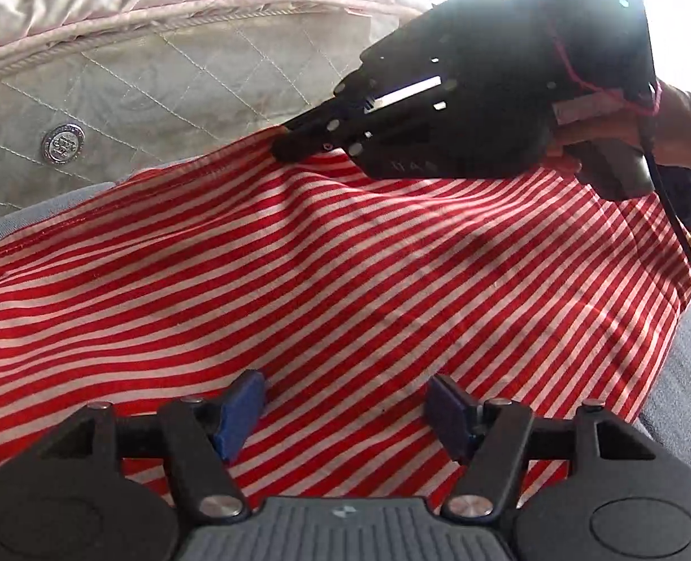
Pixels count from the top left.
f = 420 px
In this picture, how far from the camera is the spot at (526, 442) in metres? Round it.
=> 0.08 m
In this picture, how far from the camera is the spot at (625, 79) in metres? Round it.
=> 0.12 m
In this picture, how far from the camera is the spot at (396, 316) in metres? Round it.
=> 0.18 m
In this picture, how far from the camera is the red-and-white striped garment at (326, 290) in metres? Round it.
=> 0.19 m
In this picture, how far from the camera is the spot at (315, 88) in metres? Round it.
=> 0.49 m
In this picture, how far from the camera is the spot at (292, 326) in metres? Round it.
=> 0.18 m
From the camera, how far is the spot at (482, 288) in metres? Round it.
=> 0.20 m
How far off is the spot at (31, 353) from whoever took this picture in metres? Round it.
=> 0.14 m
